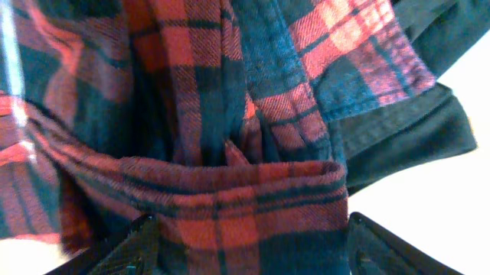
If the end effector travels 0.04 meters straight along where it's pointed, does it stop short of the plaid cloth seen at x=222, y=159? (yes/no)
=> No
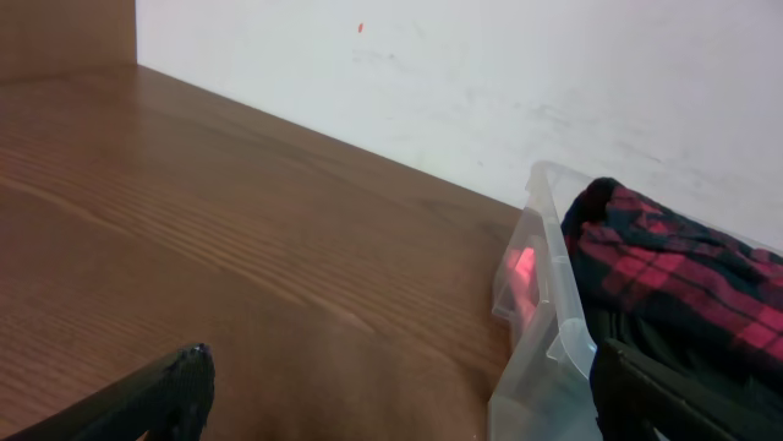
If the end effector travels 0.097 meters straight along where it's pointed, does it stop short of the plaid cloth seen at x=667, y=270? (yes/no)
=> Yes
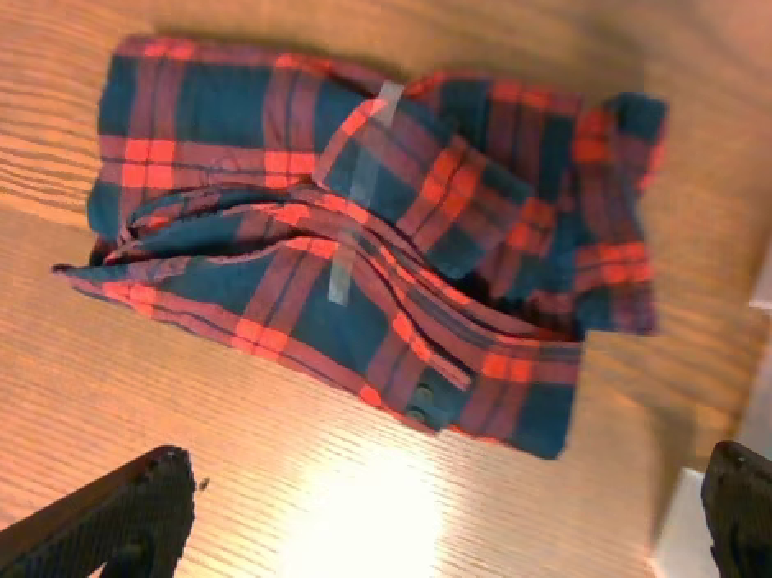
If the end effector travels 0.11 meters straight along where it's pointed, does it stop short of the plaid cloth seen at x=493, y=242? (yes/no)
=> Yes
